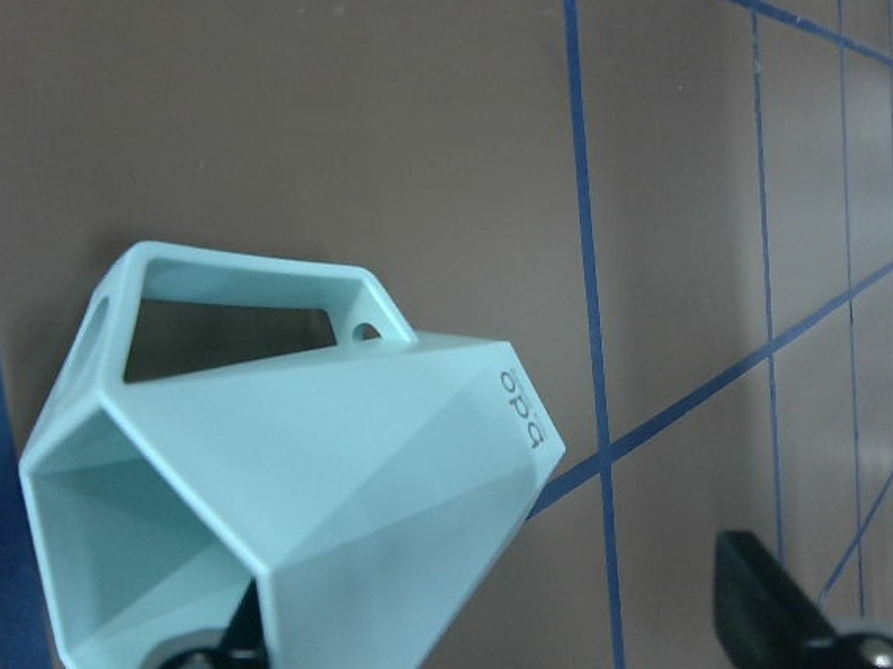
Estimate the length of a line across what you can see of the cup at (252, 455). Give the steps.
Physical size ≈ 12.3 cm
Edge pixels: (22, 455), (561, 455)
Size in pixels = 561 − 22 = 539 px
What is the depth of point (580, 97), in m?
0.323
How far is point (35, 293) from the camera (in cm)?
15.4
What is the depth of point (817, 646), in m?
0.110
